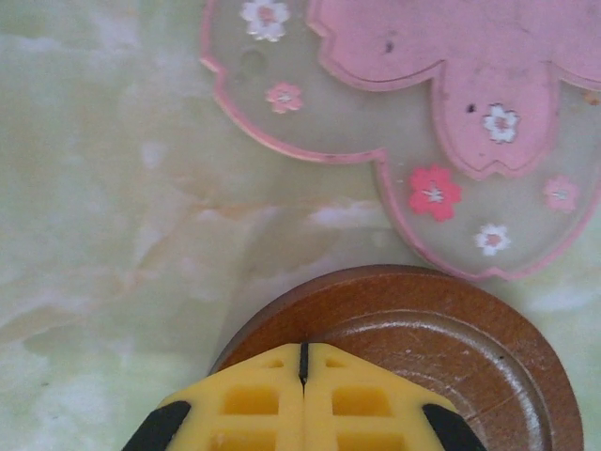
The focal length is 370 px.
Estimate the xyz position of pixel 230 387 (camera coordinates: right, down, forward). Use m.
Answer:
(-0.013, 0.031, 0.070)

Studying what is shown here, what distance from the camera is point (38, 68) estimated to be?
0.300ft

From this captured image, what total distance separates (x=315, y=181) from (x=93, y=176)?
0.189 ft

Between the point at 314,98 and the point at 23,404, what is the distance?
0.113 m

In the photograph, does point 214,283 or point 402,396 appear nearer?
point 402,396

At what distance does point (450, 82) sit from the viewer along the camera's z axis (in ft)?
0.329

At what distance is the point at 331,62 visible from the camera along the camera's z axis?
97mm

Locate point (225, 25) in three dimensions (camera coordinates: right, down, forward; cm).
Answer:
(-1.9, -5.1, 9.4)

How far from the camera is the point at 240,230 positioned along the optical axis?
0.325ft

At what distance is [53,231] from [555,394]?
0.145 meters

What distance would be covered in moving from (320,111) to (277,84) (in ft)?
0.044

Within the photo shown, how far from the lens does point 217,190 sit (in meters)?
0.098

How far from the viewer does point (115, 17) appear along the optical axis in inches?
3.62

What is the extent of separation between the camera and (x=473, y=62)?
100 mm

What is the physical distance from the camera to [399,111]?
0.327 feet
